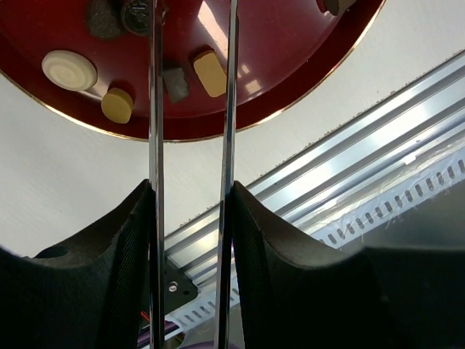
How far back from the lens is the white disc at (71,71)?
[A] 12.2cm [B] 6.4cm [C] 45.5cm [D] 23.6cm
[D]
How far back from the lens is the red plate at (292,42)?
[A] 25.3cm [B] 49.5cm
[A]
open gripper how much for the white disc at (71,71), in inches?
1.0in
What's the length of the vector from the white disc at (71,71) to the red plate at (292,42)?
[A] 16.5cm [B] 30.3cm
[A]
